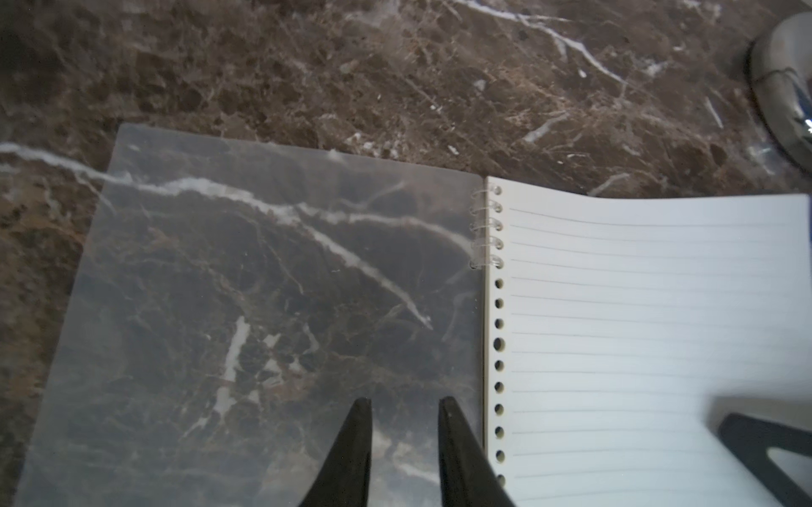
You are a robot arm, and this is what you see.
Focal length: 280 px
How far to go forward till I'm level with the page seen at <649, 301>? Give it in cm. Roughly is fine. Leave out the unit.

8

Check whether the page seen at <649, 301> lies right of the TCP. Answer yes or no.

yes

